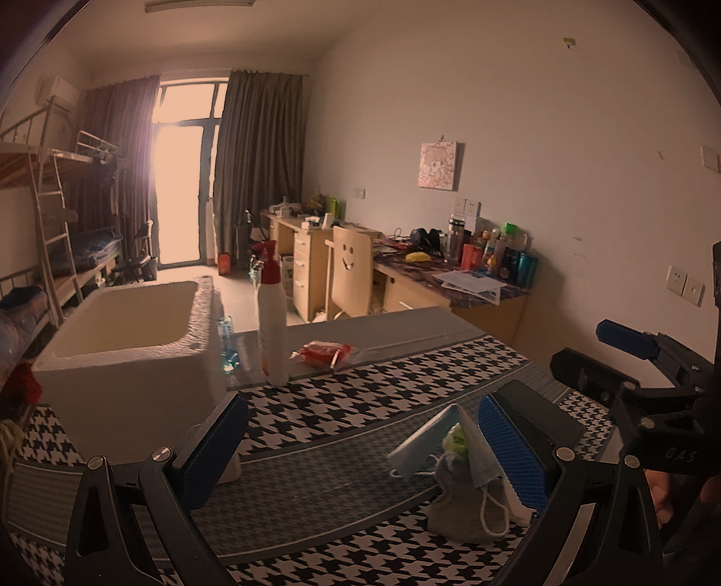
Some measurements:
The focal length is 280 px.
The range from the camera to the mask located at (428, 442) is 24.9 centimetres.
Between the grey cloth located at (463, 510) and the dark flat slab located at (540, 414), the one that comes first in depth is the grey cloth.
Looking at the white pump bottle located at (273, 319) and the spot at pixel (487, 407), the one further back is the white pump bottle located at (273, 319).
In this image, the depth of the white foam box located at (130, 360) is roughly 13.5 centimetres.
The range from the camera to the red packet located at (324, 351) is 42.8 centimetres.
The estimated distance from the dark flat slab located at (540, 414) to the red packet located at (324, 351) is 35.1 centimetres.
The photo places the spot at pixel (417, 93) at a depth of 141.2 centimetres.
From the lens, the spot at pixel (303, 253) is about 193.4 centimetres away.
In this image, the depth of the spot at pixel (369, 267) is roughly 113.1 centimetres.
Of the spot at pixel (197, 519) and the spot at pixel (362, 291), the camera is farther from the spot at pixel (362, 291).
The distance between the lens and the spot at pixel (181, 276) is 280.5 centimetres.
